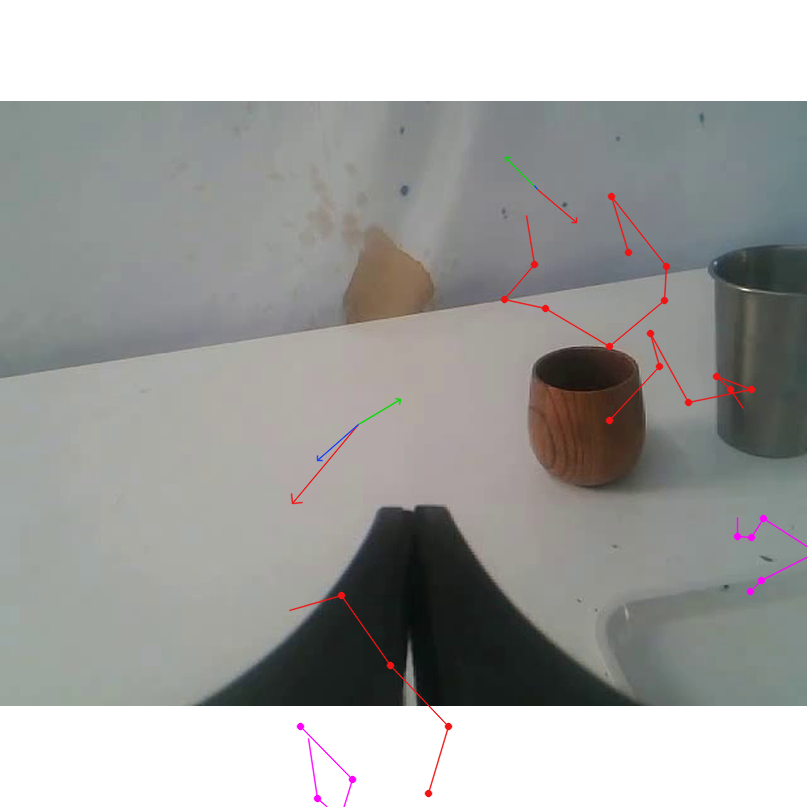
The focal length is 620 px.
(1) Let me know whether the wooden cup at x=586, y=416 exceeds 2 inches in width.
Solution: yes
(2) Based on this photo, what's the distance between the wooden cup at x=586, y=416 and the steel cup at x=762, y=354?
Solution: 4.3 inches
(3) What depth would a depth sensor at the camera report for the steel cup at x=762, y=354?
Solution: 14.8 inches
